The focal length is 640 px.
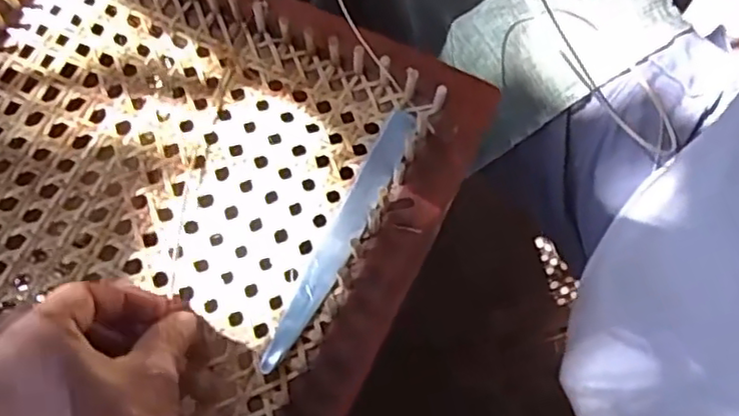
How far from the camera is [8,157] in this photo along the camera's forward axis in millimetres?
339

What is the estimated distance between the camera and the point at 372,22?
646mm

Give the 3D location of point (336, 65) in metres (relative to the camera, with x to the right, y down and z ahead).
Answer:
(-0.018, -0.078, 0.353)

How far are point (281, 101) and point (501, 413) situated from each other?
58.9 cm

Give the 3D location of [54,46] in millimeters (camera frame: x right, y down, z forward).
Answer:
(-176, -90, 359)

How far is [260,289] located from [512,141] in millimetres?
266

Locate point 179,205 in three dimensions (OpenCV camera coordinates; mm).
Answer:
(-98, -1, 332)

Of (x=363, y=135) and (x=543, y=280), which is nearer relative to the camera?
(x=363, y=135)

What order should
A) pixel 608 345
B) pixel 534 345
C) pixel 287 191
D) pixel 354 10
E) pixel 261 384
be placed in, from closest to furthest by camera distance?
pixel 261 384 → pixel 287 191 → pixel 608 345 → pixel 354 10 → pixel 534 345

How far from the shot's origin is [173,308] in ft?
1.01

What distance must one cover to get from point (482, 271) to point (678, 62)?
474 mm

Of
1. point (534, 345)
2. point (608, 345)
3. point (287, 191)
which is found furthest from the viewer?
point (534, 345)

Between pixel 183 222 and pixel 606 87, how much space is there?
0.31 m

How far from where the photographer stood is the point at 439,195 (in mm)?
331

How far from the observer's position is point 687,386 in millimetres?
300

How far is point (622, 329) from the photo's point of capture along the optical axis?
37.1 centimetres

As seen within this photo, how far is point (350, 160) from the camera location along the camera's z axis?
33.8cm

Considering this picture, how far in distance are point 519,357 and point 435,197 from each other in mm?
567

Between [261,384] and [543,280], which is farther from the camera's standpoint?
[543,280]

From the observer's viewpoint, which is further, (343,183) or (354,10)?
(354,10)

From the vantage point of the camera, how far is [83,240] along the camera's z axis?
1.071ft

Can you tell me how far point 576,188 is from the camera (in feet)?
1.61
